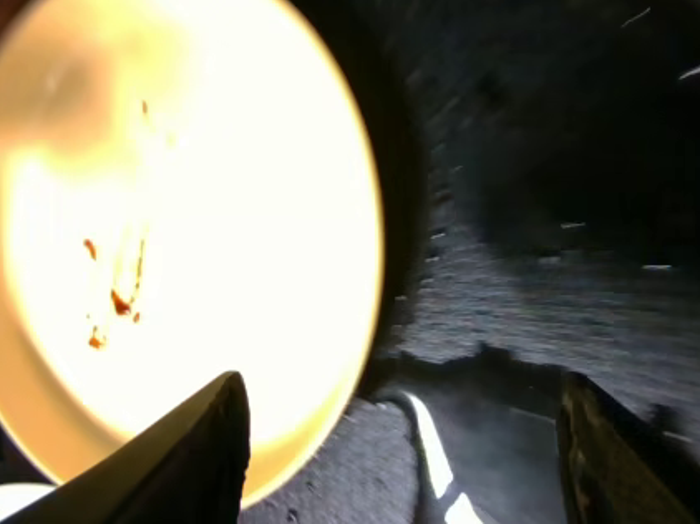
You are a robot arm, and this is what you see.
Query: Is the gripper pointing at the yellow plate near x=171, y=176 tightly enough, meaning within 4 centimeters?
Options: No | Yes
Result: No
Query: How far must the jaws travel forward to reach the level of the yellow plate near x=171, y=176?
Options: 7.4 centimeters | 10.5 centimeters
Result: 10.5 centimeters
